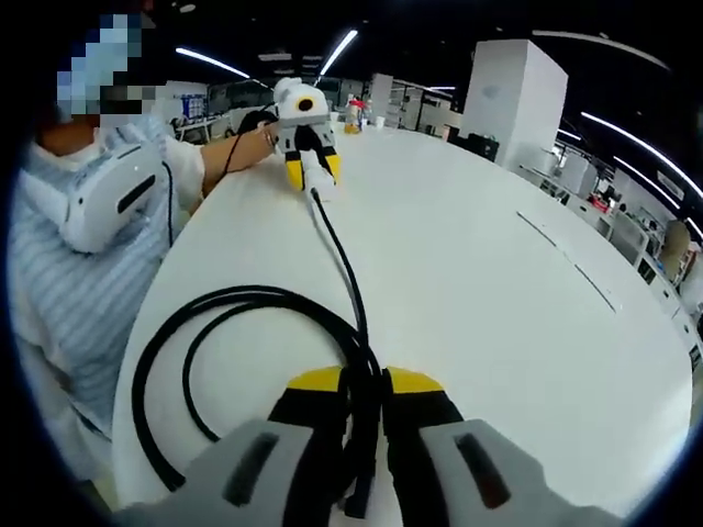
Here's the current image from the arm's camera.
Could you check if point (x=263, y=275) is closer to the camera than 100 millimeters? Answer: No.
How far off is point (x=246, y=309) from whoever took this picture? In millimeters, please. Answer: That's 152 millimeters.
What distance is point (x=378, y=338) from the camera at? In millimeters, please. Answer: 151 millimeters or so.
Quick one: depth of point (x=317, y=286)? In millimeters, please. Answer: I'd estimate 183 millimeters.
how far point (x=378, y=338) from point (x=246, y=309)
In millimeters, please. Answer: Roughly 97 millimeters in a straight line.
How far does point (x=508, y=139) lie from the point of view of this shot? In millimeters, please. Answer: 2146 millimeters.
Estimate how far point (x=508, y=139) lies from point (x=236, y=217) in the physical scene. In millimeters, please. Answer: About 3111 millimeters apart.
Quick one: point (x=194, y=388) or point (x=236, y=217), which is farther out from the camera? Answer: Point (x=236, y=217) sits farther back.
